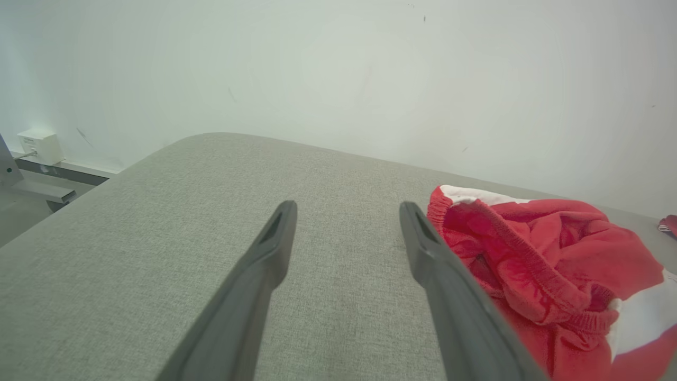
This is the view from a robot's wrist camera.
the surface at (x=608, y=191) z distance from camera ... 64.5 cm.
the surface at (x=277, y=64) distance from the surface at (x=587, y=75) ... 68.7 cm.
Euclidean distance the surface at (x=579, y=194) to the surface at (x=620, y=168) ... 11.0 cm.
